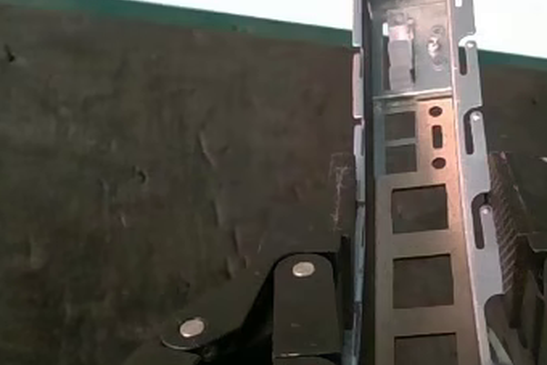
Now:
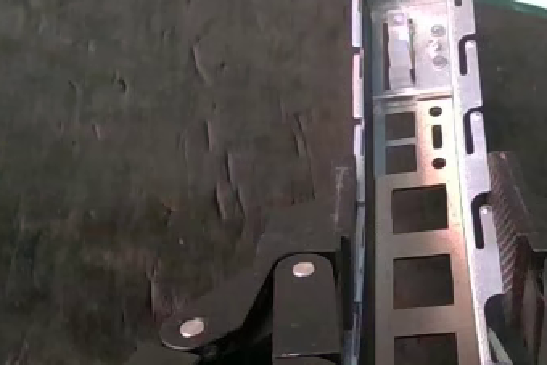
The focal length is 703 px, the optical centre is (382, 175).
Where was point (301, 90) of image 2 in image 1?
[296, 163]
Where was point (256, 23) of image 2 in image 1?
[253, 105]
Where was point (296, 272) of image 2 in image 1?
on the gripper
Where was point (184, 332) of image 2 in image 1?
on the gripper
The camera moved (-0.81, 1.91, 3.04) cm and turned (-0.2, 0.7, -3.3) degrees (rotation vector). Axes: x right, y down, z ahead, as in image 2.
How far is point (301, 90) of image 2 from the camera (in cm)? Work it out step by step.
Same point in image 1: (296, 163)
Lens distortion: small
With the camera's turn undone = (296, 163) rotated by (0.2, -0.7, 3.3) degrees = (288, 155)
Parallax in y = 155 - 90 = 65 px
Pixels from centre = 155 - 175 = -20 px
Depth = (focal length × move down - pixels from centre × move ahead) / parallax = (703 × 1.91 - (-20) × 3.04) / 65 = (1342.73 - (-60.8)) / 65 = 1403.53 / 65 = 21.6 cm
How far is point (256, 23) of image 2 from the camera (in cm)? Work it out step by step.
Same point in image 1: (253, 105)
Lens distortion: small
With the camera's turn undone = (253, 105) rotated by (0.2, -0.7, 3.3) degrees = (248, 95)
Parallax in y = 95 - 23 = 72 px
Pixels from centre = 95 - 175 = -80 px
Depth = (focal length × move down - pixels from centre × move ahead) / parallax = (703 × 1.91 - (-80) × 3.04) / 72 = (1342.73 - (-243.2)) / 72 = 1585.93 / 72 = 22.0 cm
